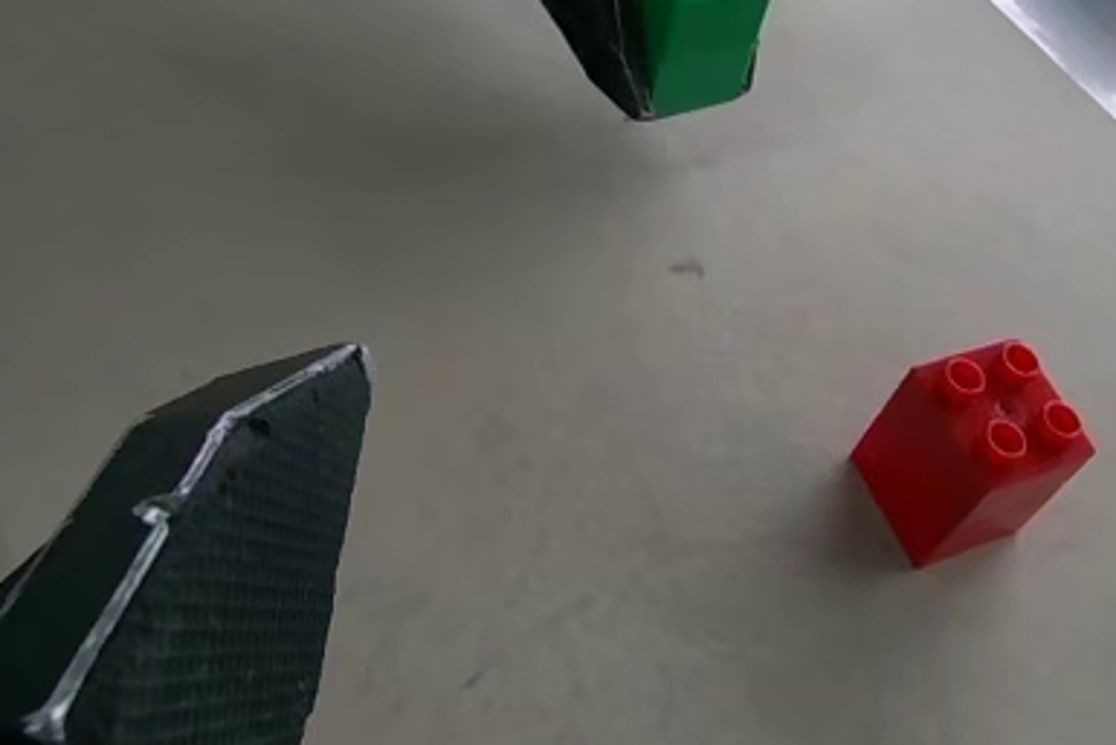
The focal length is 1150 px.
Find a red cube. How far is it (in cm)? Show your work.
Position in the image: (975, 439)
Opposite edges: (876, 501), (1059, 395)
Apparent size = sqrt((1059 - 876)^2 + (501 - 395)^2) = 211 px
True size: about 4.5 cm
Distance = focal length * true size / apparent size = 1150 * 4.5 / 211 = 24.5 cm
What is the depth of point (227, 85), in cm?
28.5
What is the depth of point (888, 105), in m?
0.350
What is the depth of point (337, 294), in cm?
25.3
